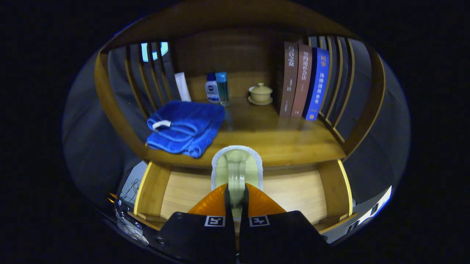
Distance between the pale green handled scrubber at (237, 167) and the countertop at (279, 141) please about 166 mm
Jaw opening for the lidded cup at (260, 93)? about 71 mm
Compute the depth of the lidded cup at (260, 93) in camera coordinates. about 356 mm
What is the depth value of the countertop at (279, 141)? about 266 mm
